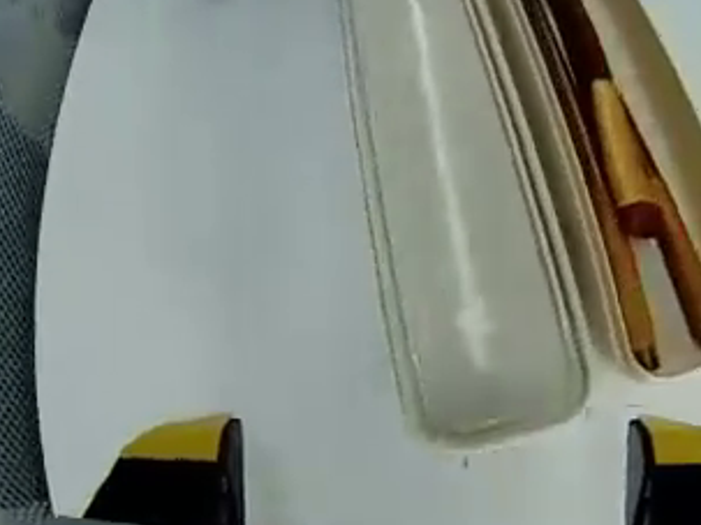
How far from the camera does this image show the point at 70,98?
0.21 meters

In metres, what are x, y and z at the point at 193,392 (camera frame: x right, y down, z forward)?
(-0.054, 0.044, 0.156)

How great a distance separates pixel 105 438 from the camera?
0.516ft

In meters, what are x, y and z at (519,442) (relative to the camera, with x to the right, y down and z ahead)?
(0.048, 0.055, 0.134)

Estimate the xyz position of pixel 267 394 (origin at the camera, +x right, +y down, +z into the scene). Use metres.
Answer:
(-0.027, 0.042, 0.151)

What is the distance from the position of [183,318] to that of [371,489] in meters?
0.08

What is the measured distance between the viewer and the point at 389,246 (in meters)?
0.16

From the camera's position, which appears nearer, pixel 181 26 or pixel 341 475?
pixel 341 475

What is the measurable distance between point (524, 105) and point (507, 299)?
7.1 cm

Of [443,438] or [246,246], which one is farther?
[246,246]

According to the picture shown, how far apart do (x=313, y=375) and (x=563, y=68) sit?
0.14 meters

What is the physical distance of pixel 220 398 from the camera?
154mm

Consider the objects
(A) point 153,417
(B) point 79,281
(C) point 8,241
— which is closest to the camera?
(A) point 153,417

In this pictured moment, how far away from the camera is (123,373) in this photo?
0.533 feet

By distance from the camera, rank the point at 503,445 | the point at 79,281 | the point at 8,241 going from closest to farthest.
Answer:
1. the point at 503,445
2. the point at 79,281
3. the point at 8,241

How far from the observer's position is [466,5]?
0.585 ft

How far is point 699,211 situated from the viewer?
0.413ft

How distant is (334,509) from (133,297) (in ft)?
0.33

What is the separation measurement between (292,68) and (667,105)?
14.3cm

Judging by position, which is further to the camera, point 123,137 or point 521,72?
point 123,137

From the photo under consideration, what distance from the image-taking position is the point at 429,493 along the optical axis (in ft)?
0.44

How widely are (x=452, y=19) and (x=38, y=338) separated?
0.712 ft

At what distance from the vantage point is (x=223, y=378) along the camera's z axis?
0.510 feet
